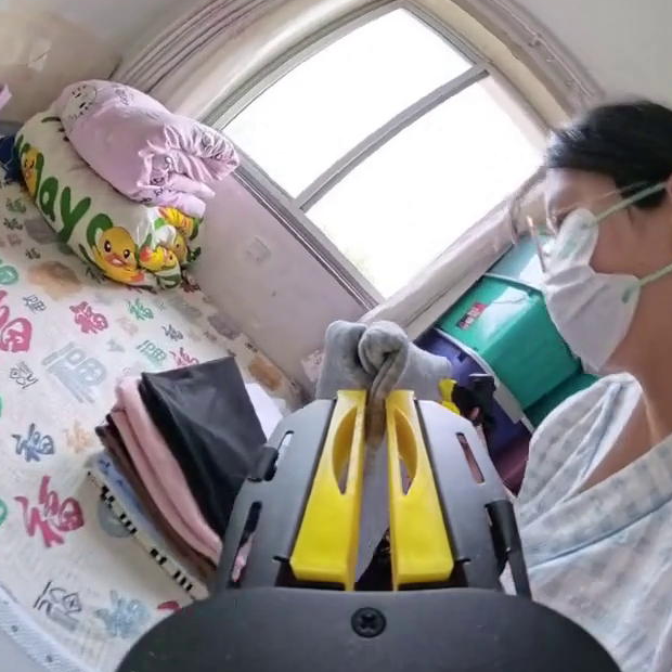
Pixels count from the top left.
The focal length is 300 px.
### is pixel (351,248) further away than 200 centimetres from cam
No

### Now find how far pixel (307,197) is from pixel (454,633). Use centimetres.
162

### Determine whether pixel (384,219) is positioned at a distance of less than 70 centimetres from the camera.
No

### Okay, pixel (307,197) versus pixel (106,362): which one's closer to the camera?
pixel (106,362)

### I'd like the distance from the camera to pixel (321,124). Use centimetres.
140

